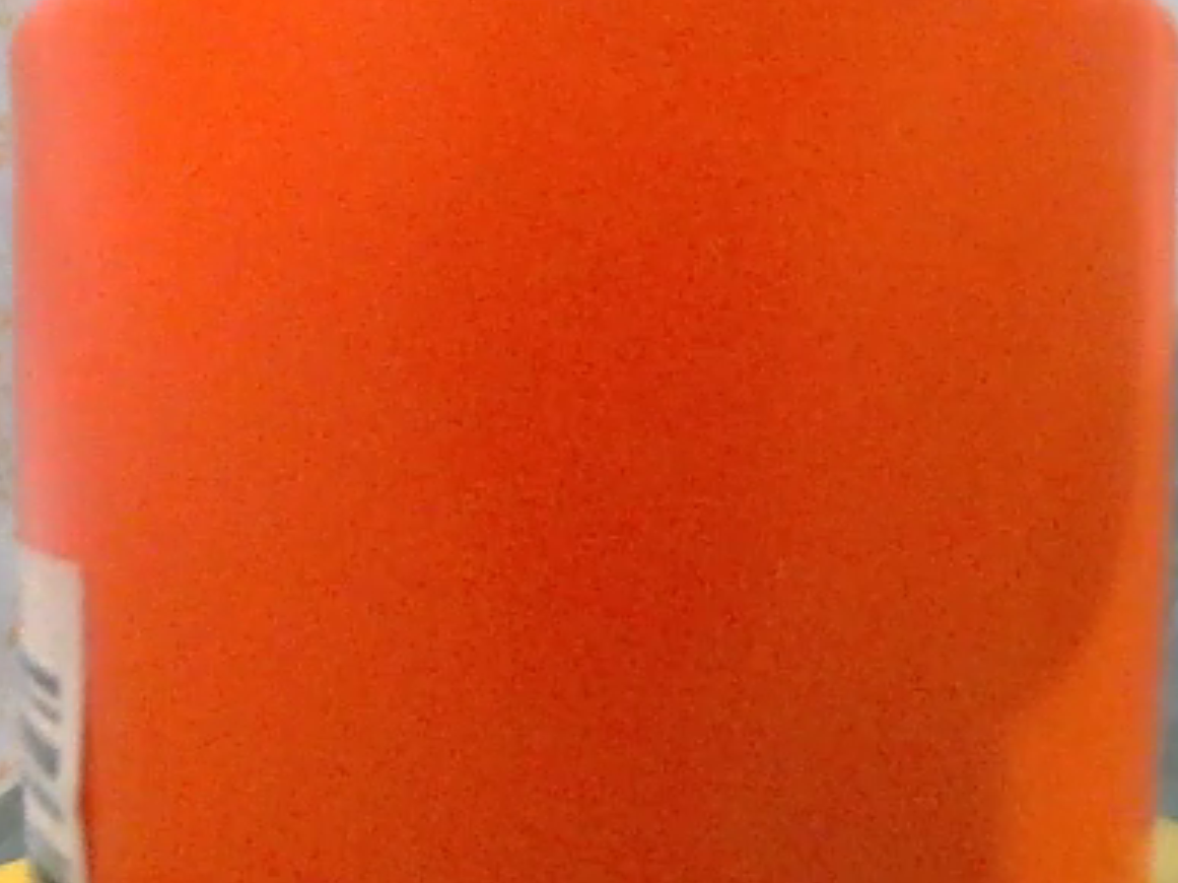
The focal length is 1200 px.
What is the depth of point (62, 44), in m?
0.050
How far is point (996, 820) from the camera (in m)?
0.048
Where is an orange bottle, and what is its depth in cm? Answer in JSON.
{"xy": [601, 92], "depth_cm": 4.3}
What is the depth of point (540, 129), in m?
0.043
